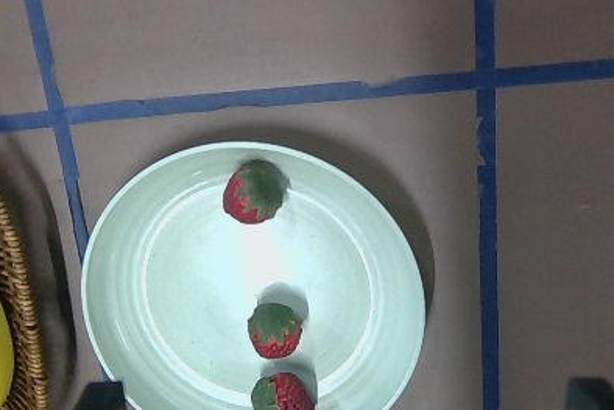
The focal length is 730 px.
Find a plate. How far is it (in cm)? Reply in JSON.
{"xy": [176, 273], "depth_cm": 43.5}
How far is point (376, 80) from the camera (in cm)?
38.8
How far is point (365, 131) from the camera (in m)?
0.398
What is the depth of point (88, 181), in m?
0.430
